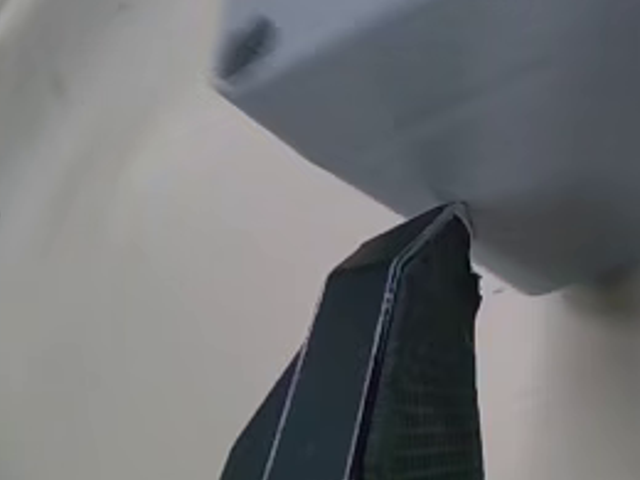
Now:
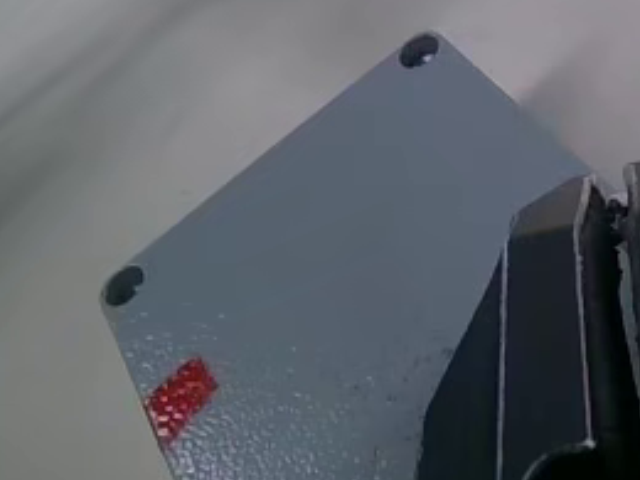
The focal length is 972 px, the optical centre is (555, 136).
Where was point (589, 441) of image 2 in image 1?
on the gripper
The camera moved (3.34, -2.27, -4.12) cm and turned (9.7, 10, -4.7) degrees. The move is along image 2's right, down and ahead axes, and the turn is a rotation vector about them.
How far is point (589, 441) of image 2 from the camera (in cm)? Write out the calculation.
Match in image 1: it moves with the camera, so can't triangulate
Depth ≈ 6.4 cm
